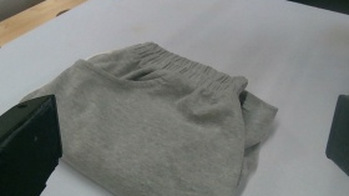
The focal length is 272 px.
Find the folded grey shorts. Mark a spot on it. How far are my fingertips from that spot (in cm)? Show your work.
Where the fingertips would meet: pixel (188, 104), depth ≈ 11.2 cm
Folded grey shorts: pixel (162, 131), depth ≈ 25.8 cm
Ahead = object depth - fingertip depth = 25.8 - 11.2 = 14.6 cm
Right of the fingertips ≈ -1.2 cm
Down from the fingertips ≈ 2.8 cm
Straight-line distance = √(ahead² + right² + down²) = √(14.6² + (-1.2)² + 2.8²) = 14.9 cm
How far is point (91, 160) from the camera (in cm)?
23.7
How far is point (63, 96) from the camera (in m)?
0.277
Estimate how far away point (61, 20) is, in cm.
45.0
